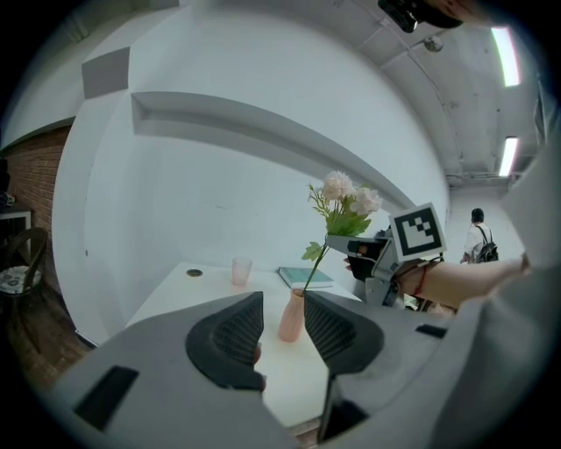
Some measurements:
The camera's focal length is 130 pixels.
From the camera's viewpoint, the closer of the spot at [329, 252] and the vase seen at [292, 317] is the vase seen at [292, 317].
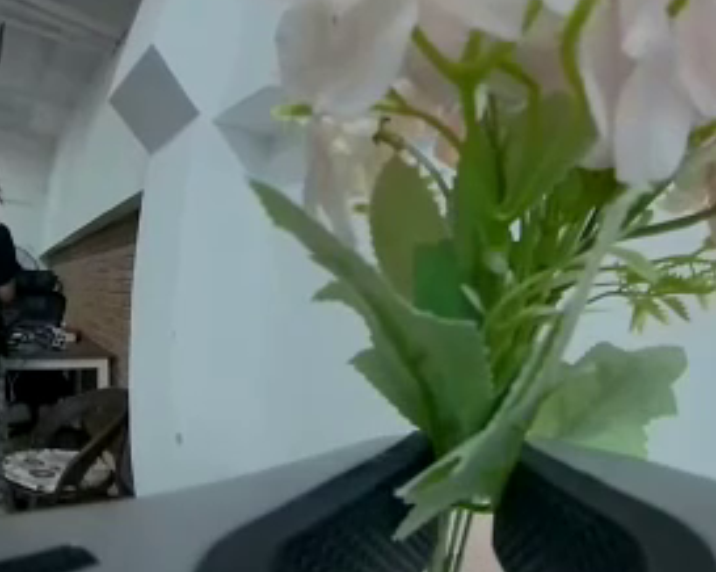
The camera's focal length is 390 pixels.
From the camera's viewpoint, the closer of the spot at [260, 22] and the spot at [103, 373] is the spot at [260, 22].
